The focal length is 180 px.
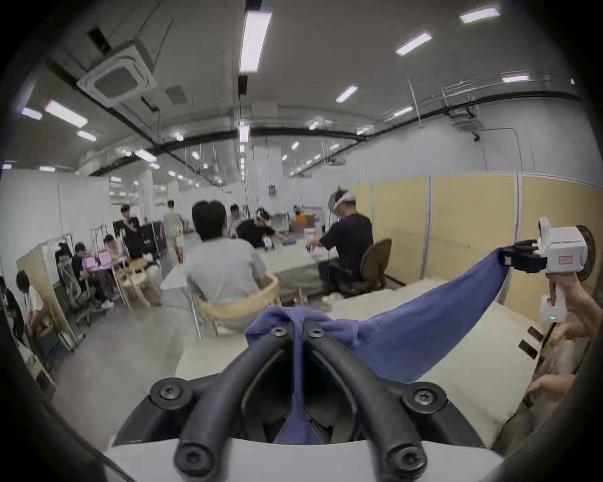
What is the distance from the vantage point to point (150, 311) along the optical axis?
1867mm

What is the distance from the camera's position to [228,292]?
0.899 meters

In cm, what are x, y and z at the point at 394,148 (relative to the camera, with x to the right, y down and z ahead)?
(439.4, -441.4, 699.8)

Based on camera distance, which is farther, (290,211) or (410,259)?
(290,211)

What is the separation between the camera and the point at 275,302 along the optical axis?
125.4 centimetres

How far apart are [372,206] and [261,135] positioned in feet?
15.285

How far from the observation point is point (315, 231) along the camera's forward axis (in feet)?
14.135

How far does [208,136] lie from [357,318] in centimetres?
626.7

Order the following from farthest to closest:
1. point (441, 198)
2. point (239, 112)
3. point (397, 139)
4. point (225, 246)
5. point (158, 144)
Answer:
point (397, 139)
point (239, 112)
point (158, 144)
point (441, 198)
point (225, 246)

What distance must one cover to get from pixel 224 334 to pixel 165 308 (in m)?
1.854

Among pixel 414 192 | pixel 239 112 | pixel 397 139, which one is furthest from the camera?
pixel 397 139

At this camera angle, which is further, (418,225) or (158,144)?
(158,144)

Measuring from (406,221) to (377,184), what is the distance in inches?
28.75

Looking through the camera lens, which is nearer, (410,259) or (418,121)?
(410,259)

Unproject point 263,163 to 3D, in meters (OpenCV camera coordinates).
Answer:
(-1.372, -2.835, 5.949)

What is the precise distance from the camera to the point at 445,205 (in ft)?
4.545

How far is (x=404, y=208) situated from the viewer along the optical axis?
1942mm

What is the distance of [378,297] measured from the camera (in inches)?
46.52

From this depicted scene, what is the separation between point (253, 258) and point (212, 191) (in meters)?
6.963

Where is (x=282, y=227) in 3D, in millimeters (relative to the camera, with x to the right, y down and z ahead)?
(-693, -515, 6377)

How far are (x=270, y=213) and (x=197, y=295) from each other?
554.8 centimetres

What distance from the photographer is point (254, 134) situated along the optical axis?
503.7 centimetres

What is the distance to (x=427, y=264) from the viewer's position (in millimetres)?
1677
